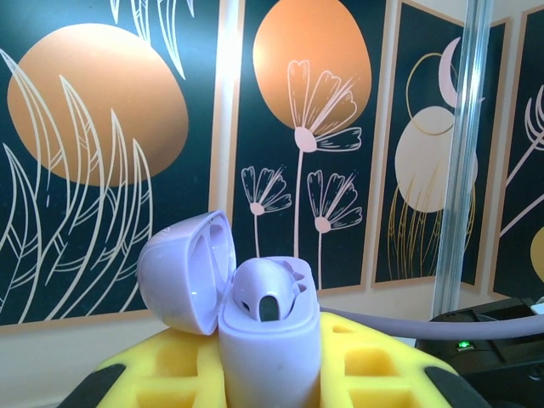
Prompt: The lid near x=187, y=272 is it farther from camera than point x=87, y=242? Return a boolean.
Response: False

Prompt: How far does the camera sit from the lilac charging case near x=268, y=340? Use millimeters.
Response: 58

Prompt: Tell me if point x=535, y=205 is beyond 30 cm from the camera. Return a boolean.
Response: True

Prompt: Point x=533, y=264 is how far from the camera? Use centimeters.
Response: 69.7

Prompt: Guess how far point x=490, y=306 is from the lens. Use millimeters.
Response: 185

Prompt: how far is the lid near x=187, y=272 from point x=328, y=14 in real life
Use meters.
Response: 0.694

